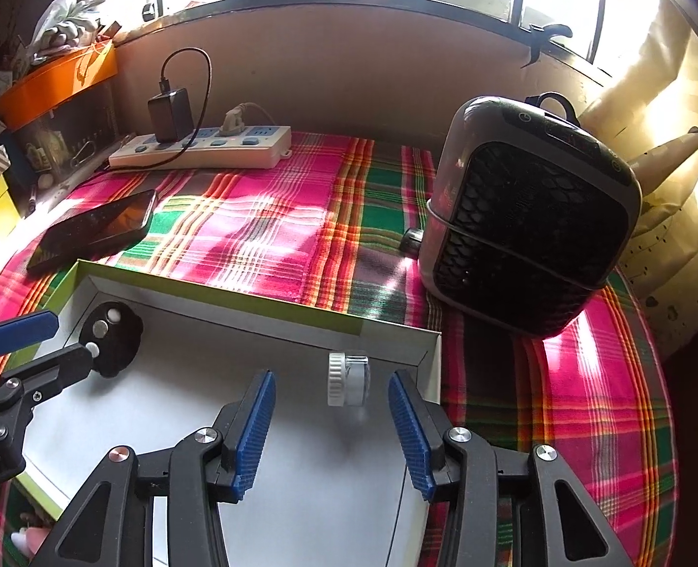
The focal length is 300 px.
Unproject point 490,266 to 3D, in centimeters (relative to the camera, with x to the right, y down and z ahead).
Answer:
(7.7, -1.0, 15.2)

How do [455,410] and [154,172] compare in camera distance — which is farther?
[154,172]

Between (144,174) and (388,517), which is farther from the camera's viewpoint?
(144,174)

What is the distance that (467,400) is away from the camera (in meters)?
0.15

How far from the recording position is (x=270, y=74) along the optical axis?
14.24 inches

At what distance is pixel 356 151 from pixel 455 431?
0.34 meters

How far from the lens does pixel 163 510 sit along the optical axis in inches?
3.73

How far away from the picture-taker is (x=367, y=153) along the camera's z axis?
1.131ft

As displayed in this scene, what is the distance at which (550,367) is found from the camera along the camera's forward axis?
169 millimetres

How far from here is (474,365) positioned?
0.17 m

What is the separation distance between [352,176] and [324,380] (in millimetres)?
220

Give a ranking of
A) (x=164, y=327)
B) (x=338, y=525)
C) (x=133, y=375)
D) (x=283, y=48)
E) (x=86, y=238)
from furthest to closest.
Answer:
1. (x=283, y=48)
2. (x=86, y=238)
3. (x=164, y=327)
4. (x=133, y=375)
5. (x=338, y=525)

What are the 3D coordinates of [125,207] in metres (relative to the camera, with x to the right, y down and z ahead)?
(-0.217, -0.079, 0.232)

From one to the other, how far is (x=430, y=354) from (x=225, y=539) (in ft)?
0.44

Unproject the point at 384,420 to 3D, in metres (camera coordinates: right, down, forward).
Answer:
(0.019, 0.068, 0.140)

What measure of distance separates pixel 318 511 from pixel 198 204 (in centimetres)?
26.2

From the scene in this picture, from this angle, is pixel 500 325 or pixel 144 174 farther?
pixel 144 174

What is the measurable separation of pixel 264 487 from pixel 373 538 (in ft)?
0.19

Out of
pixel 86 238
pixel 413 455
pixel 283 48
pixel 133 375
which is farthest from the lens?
pixel 283 48

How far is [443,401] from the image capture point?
0.15 meters

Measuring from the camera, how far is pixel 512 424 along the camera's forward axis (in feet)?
0.47

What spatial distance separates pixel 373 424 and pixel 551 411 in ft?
0.39

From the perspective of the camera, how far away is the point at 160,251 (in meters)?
0.21
